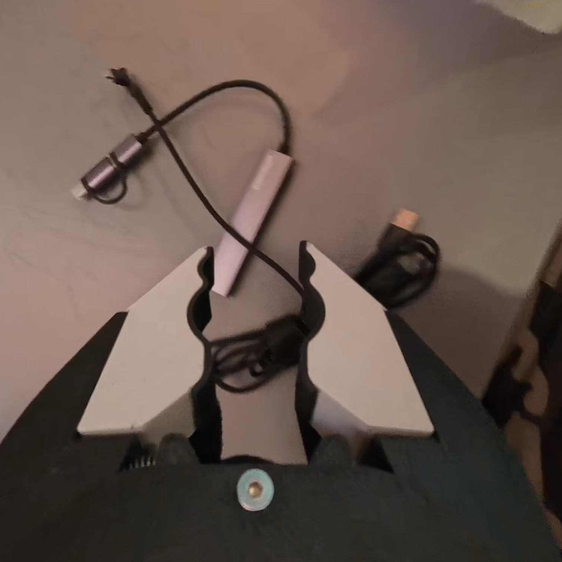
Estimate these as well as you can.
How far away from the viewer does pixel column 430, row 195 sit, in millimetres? 221 mm
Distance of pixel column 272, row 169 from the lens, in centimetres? 20.7 cm
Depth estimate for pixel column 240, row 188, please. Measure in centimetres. 21.4 cm
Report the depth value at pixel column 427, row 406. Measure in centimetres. 6.9 cm
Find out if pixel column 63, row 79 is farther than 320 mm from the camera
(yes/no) no
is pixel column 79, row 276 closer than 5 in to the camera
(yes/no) no
